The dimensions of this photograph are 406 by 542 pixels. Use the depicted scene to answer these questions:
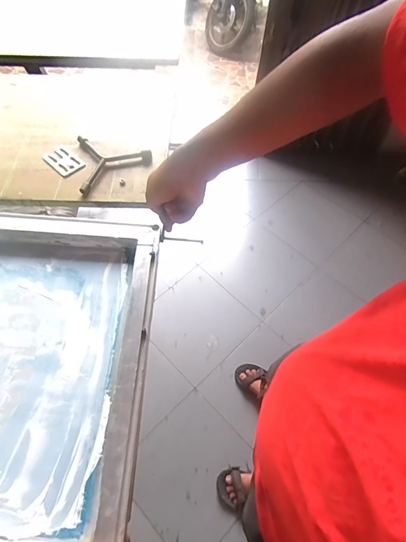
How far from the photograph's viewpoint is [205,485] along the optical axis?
46.39 inches

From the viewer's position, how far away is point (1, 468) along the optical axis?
0.420m

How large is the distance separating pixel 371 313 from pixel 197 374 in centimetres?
114.4

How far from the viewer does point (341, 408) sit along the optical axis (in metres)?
0.273

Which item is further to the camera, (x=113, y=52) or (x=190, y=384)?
(x=190, y=384)

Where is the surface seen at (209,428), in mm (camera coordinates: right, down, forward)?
(23, 579, 1296)

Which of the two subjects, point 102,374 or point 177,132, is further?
point 177,132

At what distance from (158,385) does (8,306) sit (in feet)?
3.049

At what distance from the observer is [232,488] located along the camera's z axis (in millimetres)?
1183

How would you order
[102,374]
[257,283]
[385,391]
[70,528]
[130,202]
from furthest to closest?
[257,283]
[130,202]
[102,374]
[70,528]
[385,391]

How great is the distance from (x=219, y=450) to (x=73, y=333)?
95.9 centimetres

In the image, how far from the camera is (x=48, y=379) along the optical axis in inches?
18.66

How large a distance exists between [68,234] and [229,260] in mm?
1152

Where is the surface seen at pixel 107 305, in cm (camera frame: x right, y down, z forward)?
(-14.4, 5.3, 53.4)

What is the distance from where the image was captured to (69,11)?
1.089 meters

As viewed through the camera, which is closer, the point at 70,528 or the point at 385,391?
the point at 385,391

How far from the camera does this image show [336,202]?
1.752 meters

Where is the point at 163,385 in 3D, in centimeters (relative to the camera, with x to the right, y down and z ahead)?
(-15.4, 44.0, 136.0)

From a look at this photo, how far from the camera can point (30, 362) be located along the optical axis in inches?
19.05

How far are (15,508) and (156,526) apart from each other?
2.922 feet

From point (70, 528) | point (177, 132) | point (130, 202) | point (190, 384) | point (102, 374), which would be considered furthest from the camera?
point (177, 132)

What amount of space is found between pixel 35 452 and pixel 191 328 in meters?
1.068

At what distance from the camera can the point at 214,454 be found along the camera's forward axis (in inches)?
49.04
